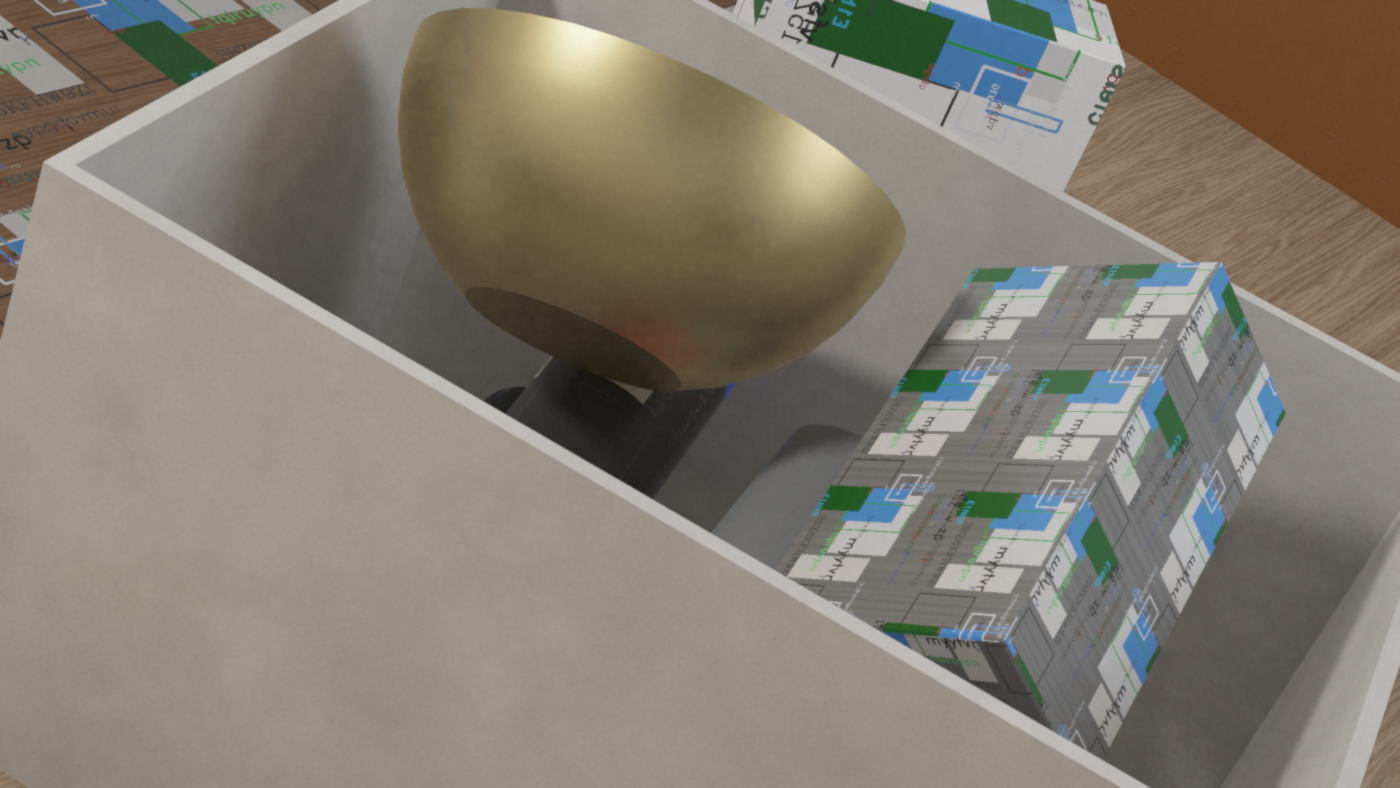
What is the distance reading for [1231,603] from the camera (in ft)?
3.131

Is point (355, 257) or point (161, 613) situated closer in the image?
point (161, 613)

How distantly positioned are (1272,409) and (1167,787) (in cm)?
23.0

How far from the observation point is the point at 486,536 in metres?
0.702

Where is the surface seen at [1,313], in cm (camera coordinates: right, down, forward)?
(-58.0, -6.7, 209.7)

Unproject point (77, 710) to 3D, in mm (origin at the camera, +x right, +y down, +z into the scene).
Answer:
(-196, 100, 796)

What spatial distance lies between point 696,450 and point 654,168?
273 millimetres

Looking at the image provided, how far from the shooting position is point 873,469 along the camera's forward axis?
0.798 m

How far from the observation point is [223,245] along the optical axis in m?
0.846

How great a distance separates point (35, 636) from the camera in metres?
0.790

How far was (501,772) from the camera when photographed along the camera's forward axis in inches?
28.98

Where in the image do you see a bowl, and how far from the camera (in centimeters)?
(631, 203), 76.9 centimeters

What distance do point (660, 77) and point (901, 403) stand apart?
137 mm

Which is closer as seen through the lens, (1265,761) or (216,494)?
(216,494)

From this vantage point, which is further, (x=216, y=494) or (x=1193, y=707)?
(x=1193, y=707)

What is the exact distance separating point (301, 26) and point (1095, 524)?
303 mm

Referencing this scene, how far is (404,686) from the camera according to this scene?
73.7 cm

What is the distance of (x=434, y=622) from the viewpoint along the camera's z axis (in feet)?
2.370
